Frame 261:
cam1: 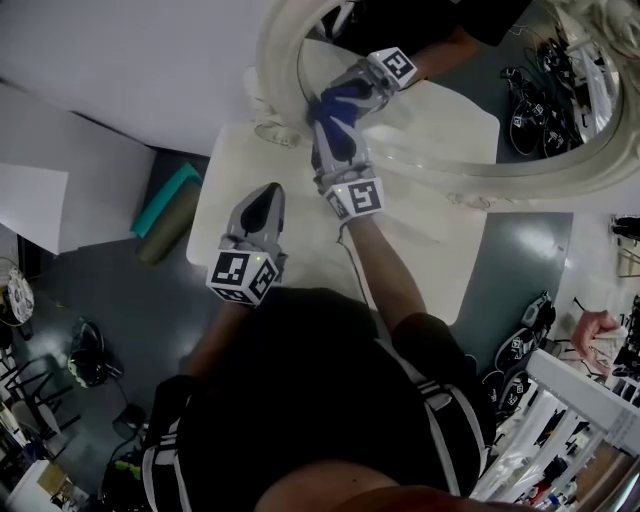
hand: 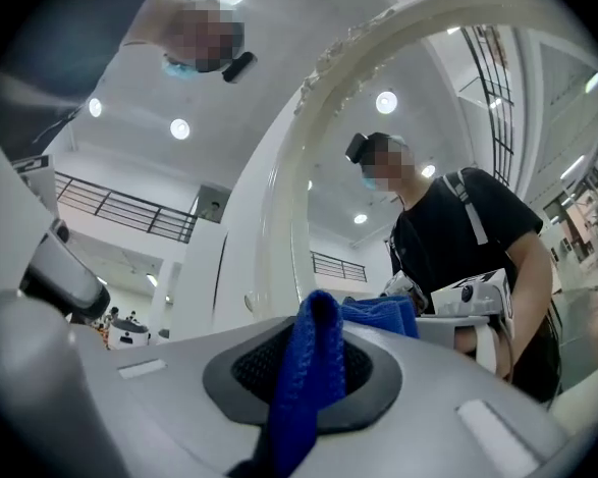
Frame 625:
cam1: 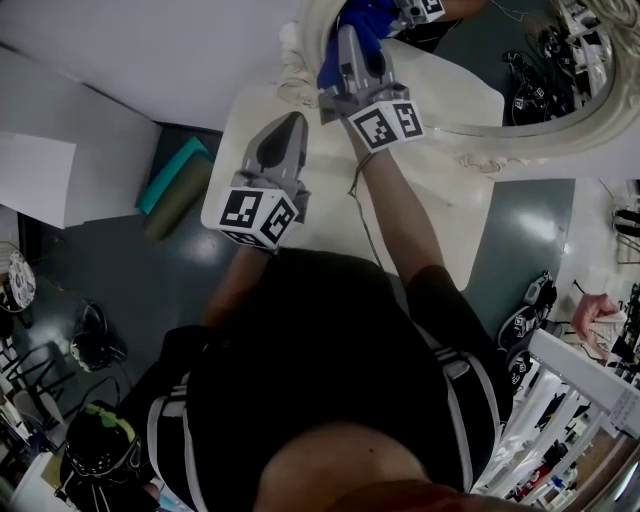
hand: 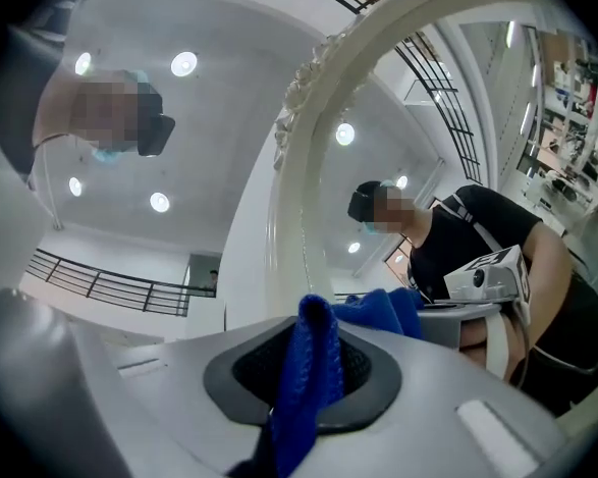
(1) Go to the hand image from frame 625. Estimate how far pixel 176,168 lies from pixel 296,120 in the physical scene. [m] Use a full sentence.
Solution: The straight-line distance between pixel 296,120 and pixel 176,168 is 4.25 meters.
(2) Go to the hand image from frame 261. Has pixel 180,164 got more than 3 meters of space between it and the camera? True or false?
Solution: True.
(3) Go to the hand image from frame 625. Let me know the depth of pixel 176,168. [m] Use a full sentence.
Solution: The estimated depth of pixel 176,168 from the camera is 2.95 meters.
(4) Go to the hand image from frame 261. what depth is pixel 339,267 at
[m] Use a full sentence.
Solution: The image puts pixel 339,267 at a depth of 5.58 meters.
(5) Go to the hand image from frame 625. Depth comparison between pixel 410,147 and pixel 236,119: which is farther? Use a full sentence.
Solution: As for pixel 410,147 and pixel 236,119, the farther away is pixel 410,147.
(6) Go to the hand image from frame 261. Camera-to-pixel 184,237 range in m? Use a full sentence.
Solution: In camera coordinates, pixel 184,237 has a depth of 3.34 meters.
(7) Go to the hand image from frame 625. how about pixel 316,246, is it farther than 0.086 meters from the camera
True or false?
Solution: True.
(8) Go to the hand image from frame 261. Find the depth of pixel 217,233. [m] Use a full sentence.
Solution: Pixel 217,233 sits 1.11 meters from the camera.
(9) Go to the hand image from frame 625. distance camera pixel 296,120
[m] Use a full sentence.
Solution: The z-distance from the camera to pixel 296,120 is 0.21 meters.
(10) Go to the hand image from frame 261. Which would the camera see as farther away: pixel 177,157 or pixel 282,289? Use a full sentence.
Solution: As for pixel 177,157 and pixel 282,289, the farther away is pixel 177,157.
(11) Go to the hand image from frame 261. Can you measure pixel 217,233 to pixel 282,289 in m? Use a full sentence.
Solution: The direct distance between pixel 217,233 and pixel 282,289 works out to 1.13 meters.
